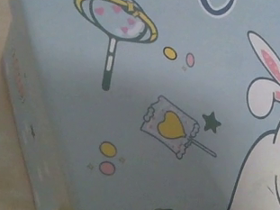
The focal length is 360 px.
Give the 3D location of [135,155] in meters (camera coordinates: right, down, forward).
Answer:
(-0.001, 0.012, 0.083)

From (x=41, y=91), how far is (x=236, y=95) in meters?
0.053

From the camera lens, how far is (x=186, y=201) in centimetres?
8.6

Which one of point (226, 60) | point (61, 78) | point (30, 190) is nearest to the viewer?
point (61, 78)

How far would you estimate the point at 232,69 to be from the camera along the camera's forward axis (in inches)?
3.94

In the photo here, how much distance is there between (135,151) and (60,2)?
0.127 ft

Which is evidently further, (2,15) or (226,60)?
(2,15)

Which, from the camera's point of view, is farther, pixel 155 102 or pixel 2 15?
pixel 2 15

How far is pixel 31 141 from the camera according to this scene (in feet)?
0.396

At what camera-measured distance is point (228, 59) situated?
100mm

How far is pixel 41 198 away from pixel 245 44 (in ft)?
0.276

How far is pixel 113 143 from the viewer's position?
8.2cm

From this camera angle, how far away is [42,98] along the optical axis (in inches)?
3.09

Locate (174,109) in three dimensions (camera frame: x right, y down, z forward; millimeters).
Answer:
(9, 1, 90)

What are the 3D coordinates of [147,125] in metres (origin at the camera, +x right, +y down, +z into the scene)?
(0.002, 0.005, 0.086)

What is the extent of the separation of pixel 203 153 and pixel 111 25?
0.131 feet

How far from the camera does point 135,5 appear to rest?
91 mm

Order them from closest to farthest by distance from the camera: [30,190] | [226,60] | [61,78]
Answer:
[61,78] → [226,60] → [30,190]

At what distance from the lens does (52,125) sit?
3.06 inches

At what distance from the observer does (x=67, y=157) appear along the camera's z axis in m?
0.077

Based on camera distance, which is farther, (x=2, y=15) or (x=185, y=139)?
(x=2, y=15)

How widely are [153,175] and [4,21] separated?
10.5cm

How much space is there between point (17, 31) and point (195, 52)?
4.6 centimetres
